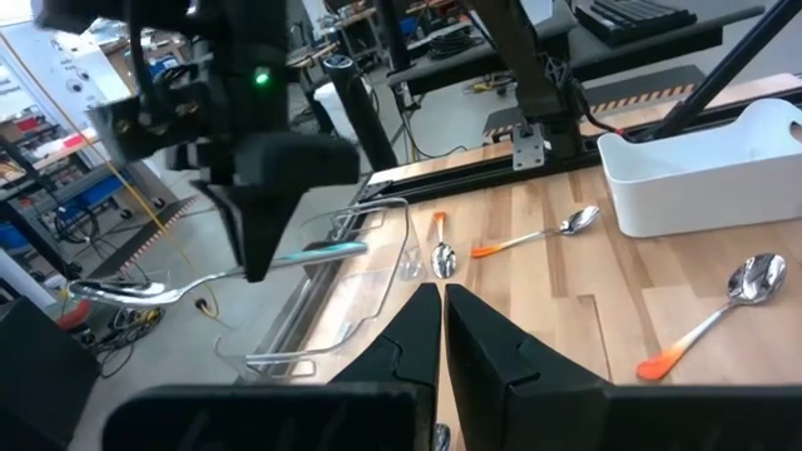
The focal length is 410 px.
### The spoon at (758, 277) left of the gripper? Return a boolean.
False

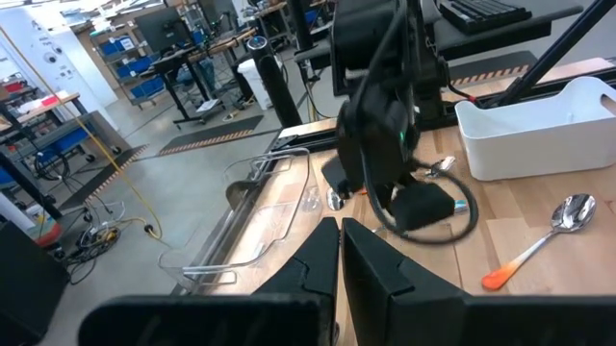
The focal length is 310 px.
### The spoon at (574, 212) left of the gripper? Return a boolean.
False

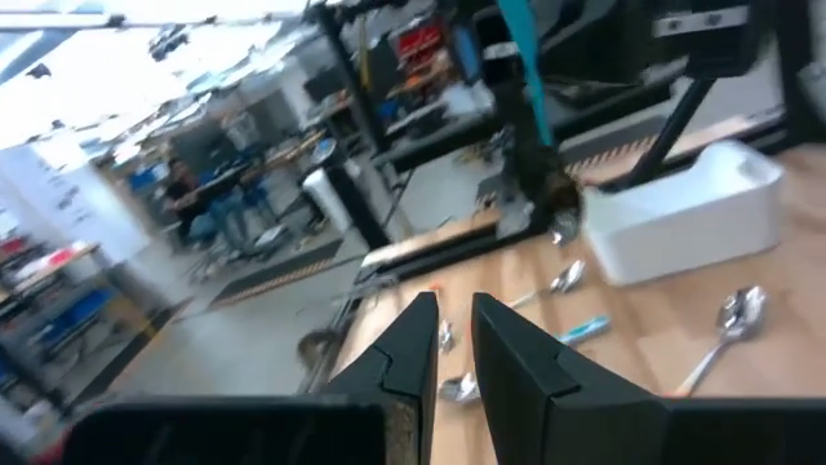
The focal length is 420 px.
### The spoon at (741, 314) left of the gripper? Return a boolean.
False

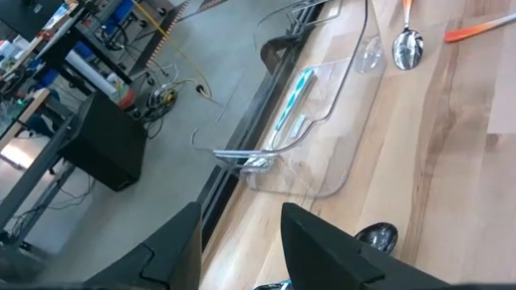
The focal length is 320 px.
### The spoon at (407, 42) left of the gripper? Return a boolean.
False

